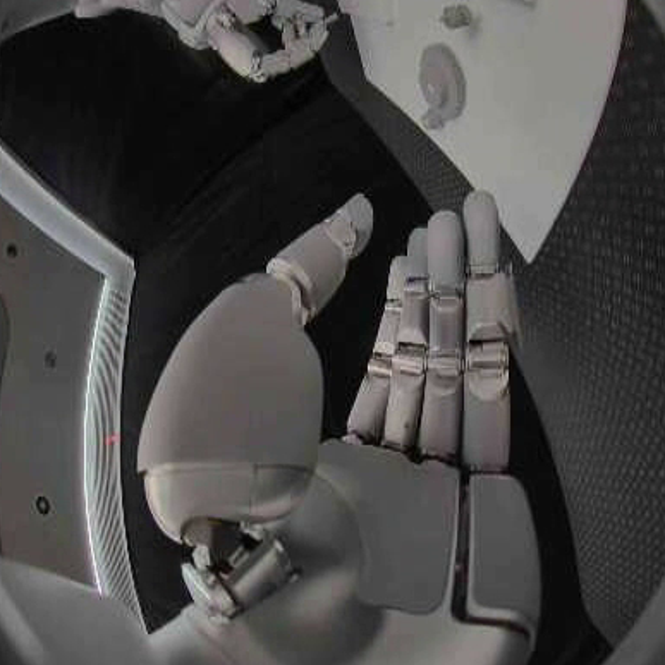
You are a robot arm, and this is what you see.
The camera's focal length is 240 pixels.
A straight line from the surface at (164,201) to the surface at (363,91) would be 5.4 feet long.
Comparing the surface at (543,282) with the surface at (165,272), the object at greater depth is the surface at (165,272).
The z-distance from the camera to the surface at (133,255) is 4.8 feet.
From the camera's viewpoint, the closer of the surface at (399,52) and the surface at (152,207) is the surface at (399,52).
